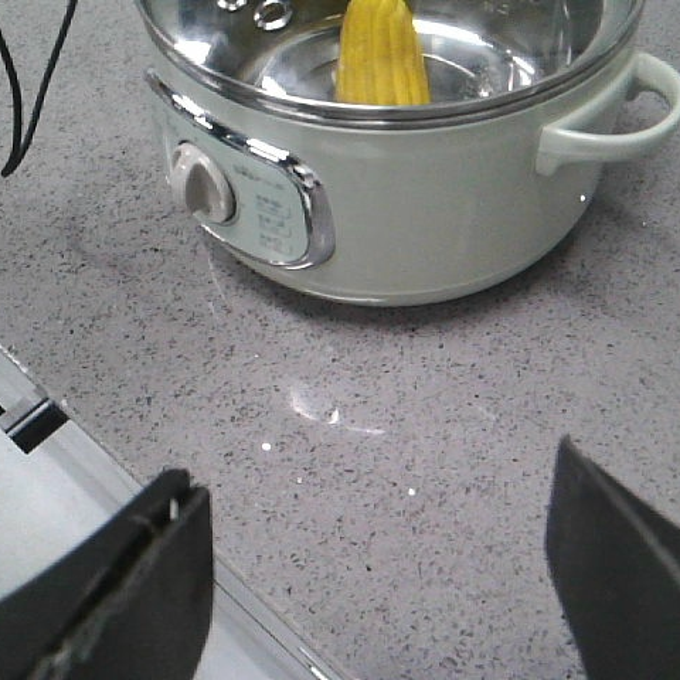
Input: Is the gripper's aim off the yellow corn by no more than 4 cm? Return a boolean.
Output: false
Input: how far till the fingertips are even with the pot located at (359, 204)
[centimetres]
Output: 19.8 cm
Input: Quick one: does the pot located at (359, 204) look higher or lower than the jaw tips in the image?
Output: higher
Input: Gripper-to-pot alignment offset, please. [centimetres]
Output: 0.6 cm to the left / 1.4 cm up
